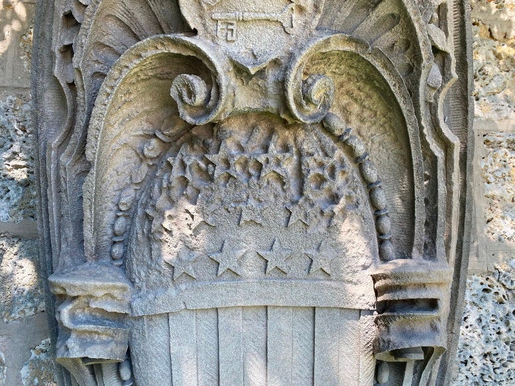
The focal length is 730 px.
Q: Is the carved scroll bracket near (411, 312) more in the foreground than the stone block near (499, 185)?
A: Yes
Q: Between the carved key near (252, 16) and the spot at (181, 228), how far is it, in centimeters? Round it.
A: About 42 cm
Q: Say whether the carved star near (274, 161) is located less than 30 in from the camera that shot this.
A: No
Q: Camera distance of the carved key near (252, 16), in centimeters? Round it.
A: About 131 cm
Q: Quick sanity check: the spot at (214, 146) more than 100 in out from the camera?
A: No
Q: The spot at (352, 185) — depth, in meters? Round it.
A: About 1.43 m
